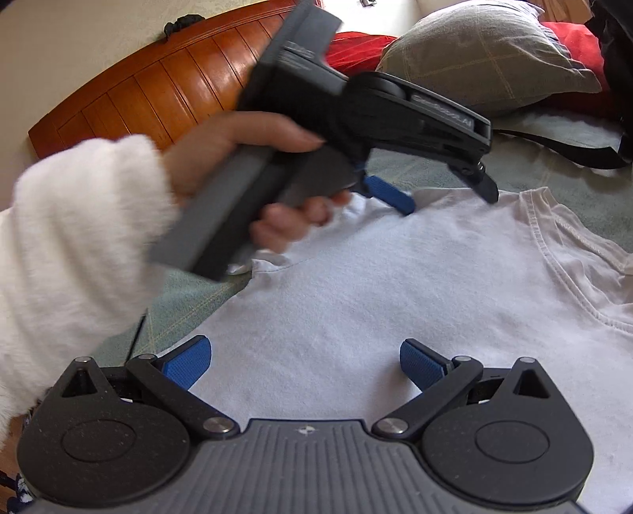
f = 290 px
Prompt: How far does the camera sit from the surface at (419, 63) in millimetres? Digits only.
Response: 378

Prompt: Tell me the depth offset from the surface at (335, 274) to the surface at (407, 160). [millimetres] Digits only.
Response: 108

Prompt: The surface at (285, 33) and the surface at (138, 59): which one is nearer to the camera?
Response: surface at (285, 33)

Prompt: Measure the straight-line distance from the surface at (419, 63) to the surface at (133, 445). [millimetres] Digits only.
Response: 559

Prompt: Can you tell me which is farther away, the surface at (133, 445) or the surface at (531, 352)?
Response: surface at (531, 352)

